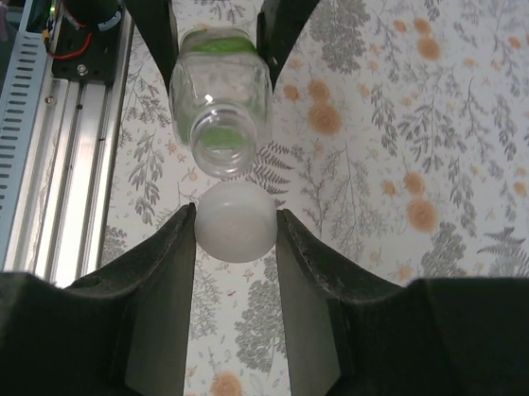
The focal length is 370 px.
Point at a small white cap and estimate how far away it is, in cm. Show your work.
Location: (235, 232)
Edge pixels: (236, 180), (236, 263)
Span in the image = 263 − 180 = 83 px
Actual span ≈ 3.2 cm
Depth = focal length × actual span / span in the image = 370 × 3.2 / 83 = 14.3 cm
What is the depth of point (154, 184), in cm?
42.0
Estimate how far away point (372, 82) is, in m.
0.519
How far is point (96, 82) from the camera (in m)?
0.443
